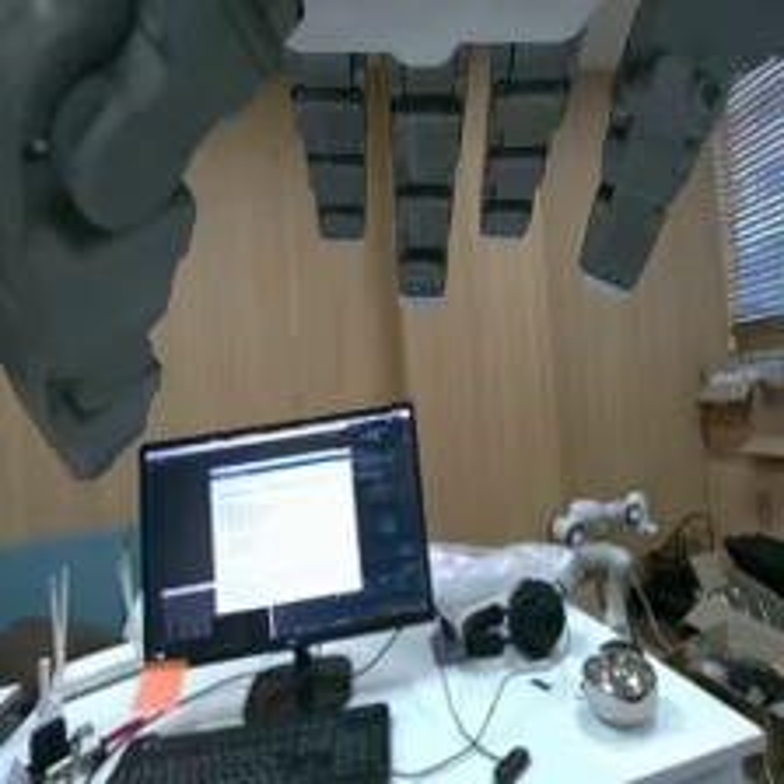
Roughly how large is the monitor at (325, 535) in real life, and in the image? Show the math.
True span ≈ 53.6 cm
Endpoints: (146, 553), (425, 526)
Span in pixels = sqrt((425 - 146)^2 + (553 - 526)^2) = 280 px
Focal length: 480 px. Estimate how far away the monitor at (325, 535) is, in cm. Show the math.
Depth = focal length * true span / span in pixels = 480 * 53.6 / 280 = 91.9 cm
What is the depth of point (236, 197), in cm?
260.7
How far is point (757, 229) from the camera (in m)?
2.985
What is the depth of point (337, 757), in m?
0.722
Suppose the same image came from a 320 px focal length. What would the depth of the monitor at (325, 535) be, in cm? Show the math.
Depth = focal length * true span / span in pixels = 320 * 53.6 / 280 = 61.3 cm
